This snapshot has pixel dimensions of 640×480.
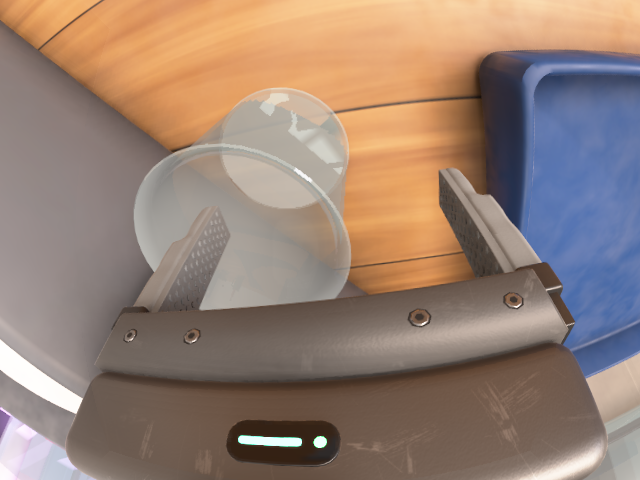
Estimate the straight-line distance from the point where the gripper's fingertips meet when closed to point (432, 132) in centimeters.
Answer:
9.7

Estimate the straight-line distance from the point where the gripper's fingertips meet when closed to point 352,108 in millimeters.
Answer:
75

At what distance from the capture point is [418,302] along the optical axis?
2.42 inches

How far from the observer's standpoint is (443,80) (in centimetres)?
16.8

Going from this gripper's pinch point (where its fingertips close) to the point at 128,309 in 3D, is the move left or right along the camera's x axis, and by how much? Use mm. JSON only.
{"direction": "left", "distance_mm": 70}

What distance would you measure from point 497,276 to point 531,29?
191 millimetres

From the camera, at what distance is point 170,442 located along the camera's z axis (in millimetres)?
43

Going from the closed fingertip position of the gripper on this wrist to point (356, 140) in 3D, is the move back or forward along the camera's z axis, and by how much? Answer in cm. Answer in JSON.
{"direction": "forward", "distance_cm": 4.5}

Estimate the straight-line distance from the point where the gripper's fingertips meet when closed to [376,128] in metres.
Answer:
0.07

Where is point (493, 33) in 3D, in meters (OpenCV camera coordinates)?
(0.109, -0.130, 0.144)

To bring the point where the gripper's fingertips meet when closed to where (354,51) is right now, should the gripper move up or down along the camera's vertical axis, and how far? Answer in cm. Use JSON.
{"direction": "up", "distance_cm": 9.5}

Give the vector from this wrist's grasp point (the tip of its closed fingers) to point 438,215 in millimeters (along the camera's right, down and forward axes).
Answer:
(87, -1, 75)

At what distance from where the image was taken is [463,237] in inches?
4.44

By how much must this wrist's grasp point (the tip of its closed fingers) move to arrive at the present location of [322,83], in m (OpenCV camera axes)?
(-0.002, -0.078, 0.024)

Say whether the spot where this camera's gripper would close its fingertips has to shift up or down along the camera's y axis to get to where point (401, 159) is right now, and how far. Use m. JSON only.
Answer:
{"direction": "up", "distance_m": 0.037}

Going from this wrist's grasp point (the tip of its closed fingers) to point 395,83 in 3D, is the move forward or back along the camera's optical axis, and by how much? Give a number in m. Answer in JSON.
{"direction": "forward", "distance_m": 0.021}

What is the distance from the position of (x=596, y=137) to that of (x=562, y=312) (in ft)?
0.69

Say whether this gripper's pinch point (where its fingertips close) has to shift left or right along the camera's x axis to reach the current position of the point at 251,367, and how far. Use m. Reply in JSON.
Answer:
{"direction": "left", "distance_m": 0.017}

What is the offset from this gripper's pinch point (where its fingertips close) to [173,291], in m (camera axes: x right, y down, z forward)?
(-0.058, 0.037, -0.045)
